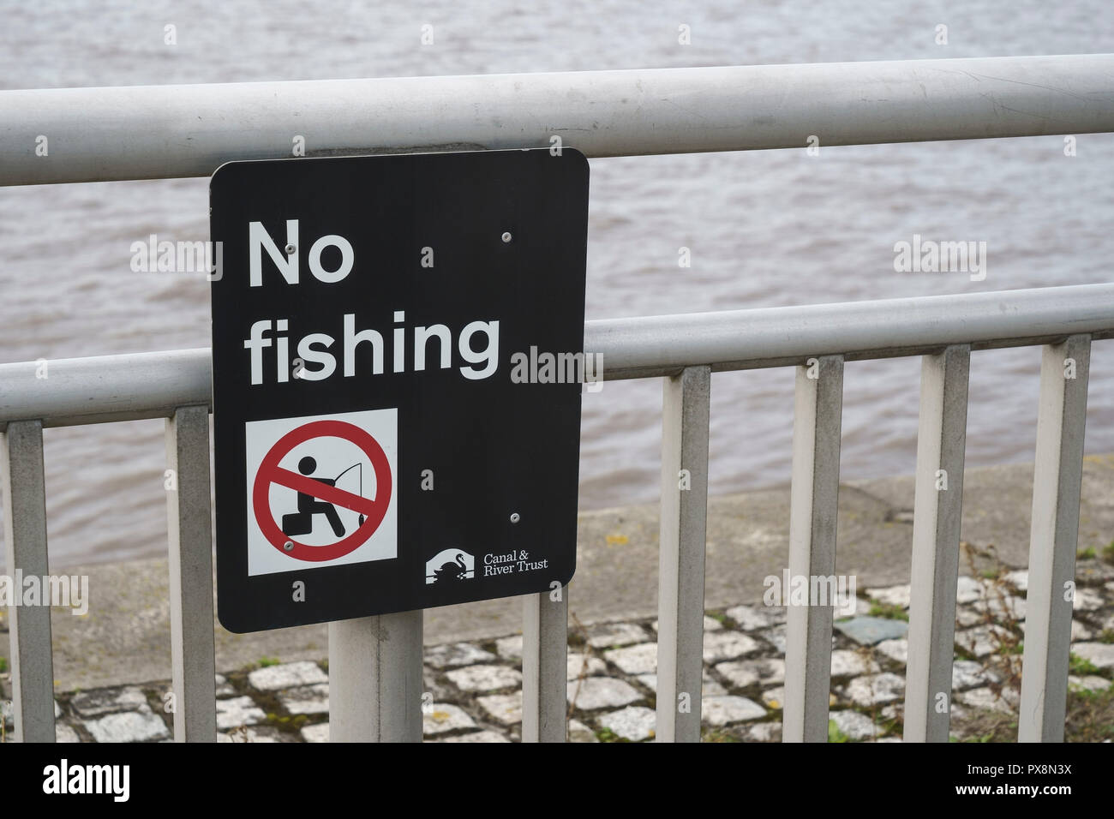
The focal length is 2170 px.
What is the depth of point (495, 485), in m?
1.78
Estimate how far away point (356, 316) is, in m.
1.67
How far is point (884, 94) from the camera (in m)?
1.78
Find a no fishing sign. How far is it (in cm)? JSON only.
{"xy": [397, 382], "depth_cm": 170.5}
